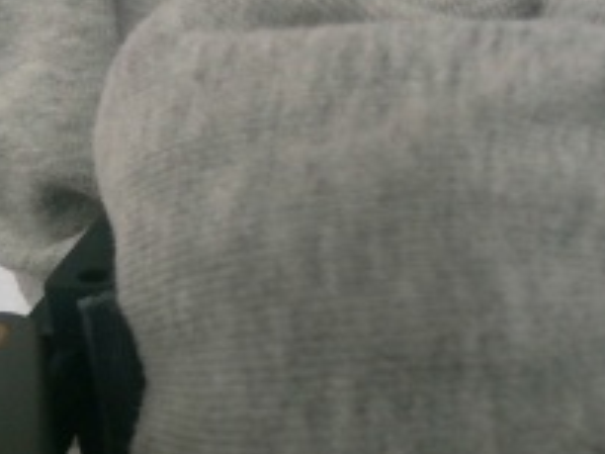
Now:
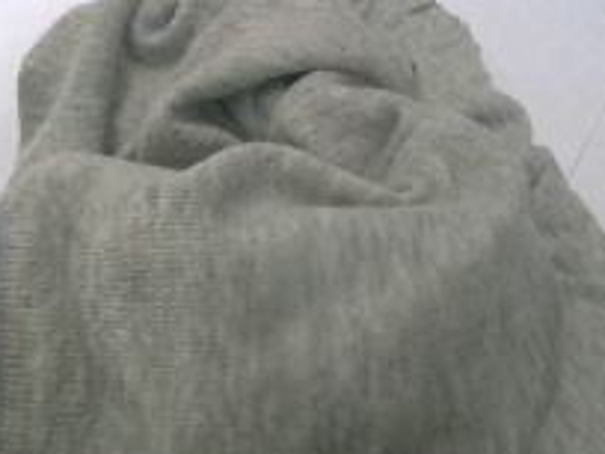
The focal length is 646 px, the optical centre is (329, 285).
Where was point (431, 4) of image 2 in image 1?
out of view
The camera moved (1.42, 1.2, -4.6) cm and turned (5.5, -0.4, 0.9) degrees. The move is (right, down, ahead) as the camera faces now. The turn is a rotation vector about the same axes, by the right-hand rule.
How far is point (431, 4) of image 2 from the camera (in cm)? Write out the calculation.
Same point in image 1: out of view, so can't triangulate
Depth ≈ 17.7 cm
